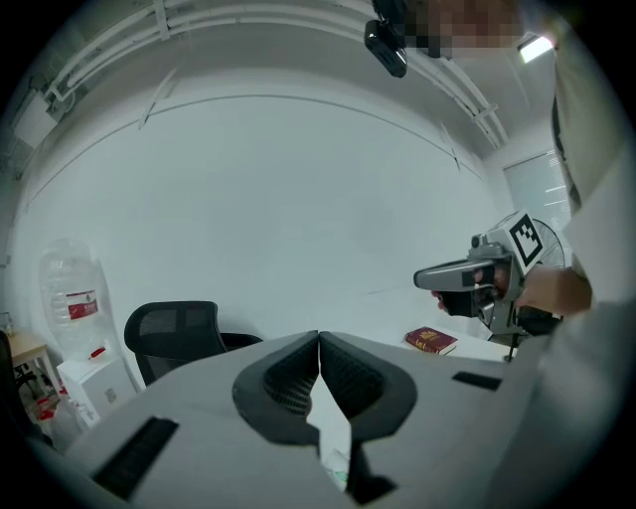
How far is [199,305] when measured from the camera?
36.3 cm

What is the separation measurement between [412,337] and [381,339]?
0.600ft

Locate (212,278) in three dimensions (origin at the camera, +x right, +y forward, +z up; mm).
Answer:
(-398, 492, -88)

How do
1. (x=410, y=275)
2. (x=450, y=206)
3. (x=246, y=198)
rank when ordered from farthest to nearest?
(x=450, y=206) → (x=410, y=275) → (x=246, y=198)

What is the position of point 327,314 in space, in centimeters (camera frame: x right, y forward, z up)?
(3.7, 59.6, -24.6)

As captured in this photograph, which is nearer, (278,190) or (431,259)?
(278,190)

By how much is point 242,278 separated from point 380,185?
0.768 meters

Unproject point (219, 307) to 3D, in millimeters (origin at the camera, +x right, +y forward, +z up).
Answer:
(-376, 492, -198)

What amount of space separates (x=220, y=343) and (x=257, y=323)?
222 millimetres

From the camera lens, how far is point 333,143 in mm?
648

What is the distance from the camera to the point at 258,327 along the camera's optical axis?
20.68 inches

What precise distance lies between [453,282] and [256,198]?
62.9 centimetres

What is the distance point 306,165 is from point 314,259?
419 millimetres

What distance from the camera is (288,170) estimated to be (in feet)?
1.923

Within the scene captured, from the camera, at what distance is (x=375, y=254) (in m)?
0.668

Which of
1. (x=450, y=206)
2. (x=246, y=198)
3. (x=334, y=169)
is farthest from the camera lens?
(x=450, y=206)

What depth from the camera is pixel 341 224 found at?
632 millimetres

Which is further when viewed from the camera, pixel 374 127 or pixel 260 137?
pixel 374 127

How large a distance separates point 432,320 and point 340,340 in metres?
1.028

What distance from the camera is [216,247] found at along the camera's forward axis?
1.648 ft

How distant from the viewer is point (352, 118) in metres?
0.692

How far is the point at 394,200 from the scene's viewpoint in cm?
71.8

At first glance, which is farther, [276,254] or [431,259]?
[431,259]
